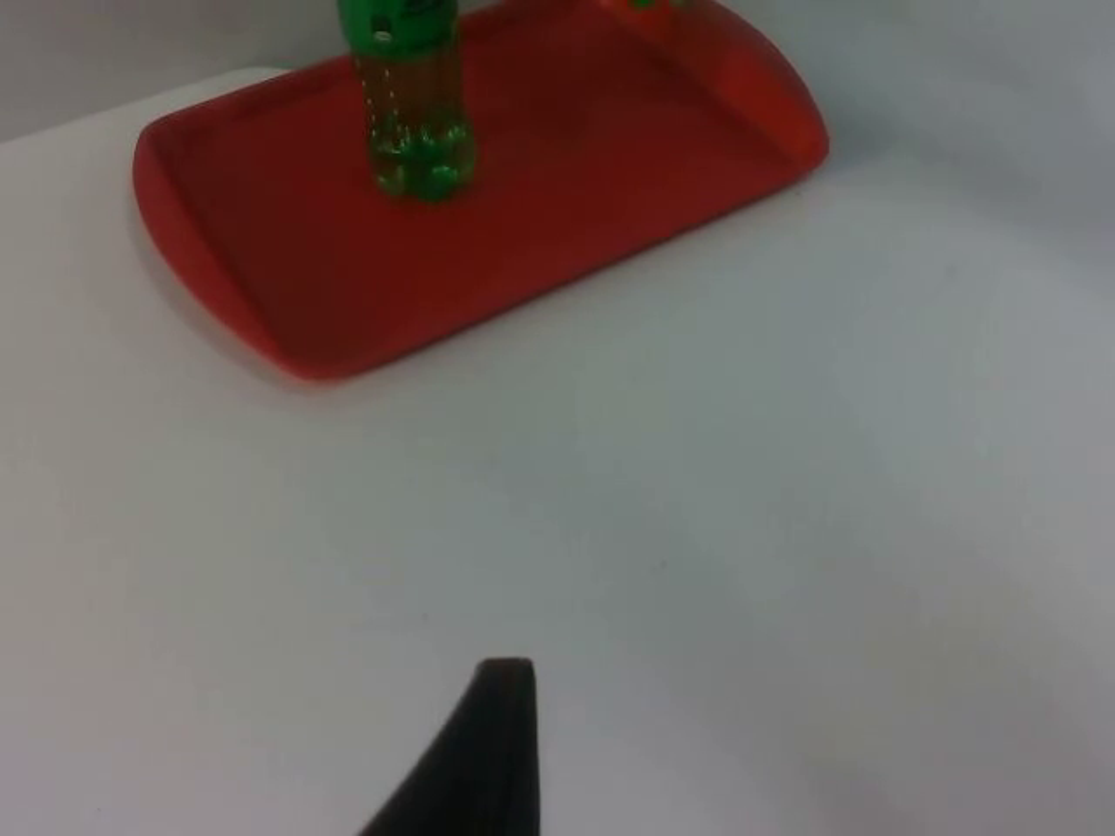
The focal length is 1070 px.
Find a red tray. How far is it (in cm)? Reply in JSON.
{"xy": [629, 126], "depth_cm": 65.8}
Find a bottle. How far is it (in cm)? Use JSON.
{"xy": [405, 44], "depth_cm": 53.5}
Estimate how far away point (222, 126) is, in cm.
66.0
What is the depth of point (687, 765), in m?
0.401
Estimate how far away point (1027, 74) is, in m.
0.695
